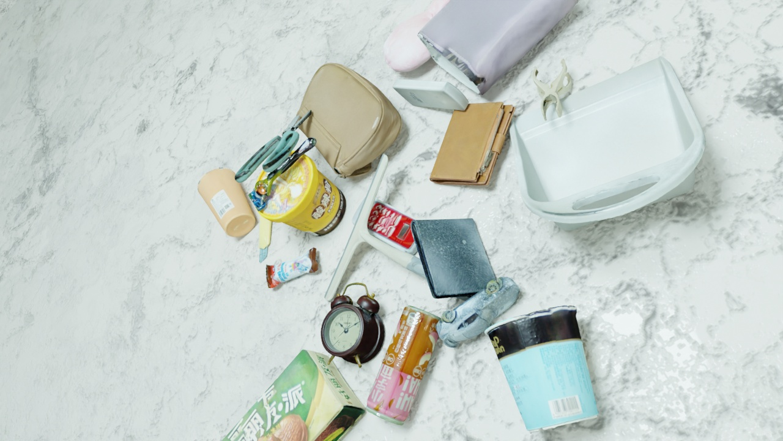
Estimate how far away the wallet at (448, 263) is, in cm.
75.6
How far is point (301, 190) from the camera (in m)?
0.86
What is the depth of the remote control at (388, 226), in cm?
87.1
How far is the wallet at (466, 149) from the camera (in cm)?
83.5
